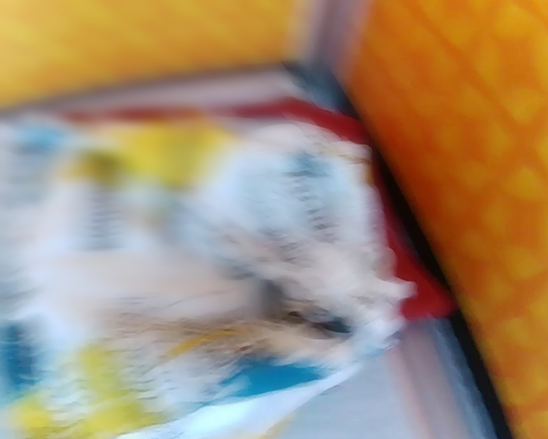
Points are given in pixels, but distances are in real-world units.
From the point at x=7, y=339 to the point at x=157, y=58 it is 30.3 cm.
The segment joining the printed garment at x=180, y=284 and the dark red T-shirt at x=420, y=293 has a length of 19.7 cm.
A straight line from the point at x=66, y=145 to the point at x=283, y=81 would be 25.5 cm long.
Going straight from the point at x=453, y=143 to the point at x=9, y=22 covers 37.9 cm.
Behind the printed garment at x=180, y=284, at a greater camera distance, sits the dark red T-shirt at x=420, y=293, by 10.7 cm.
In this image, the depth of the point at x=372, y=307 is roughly 24.9 cm.
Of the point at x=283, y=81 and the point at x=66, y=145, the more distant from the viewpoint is the point at x=283, y=81.
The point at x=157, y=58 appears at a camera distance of 44.0 cm.
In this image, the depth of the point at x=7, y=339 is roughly 24.1 cm.
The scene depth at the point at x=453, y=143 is 34.9 cm.
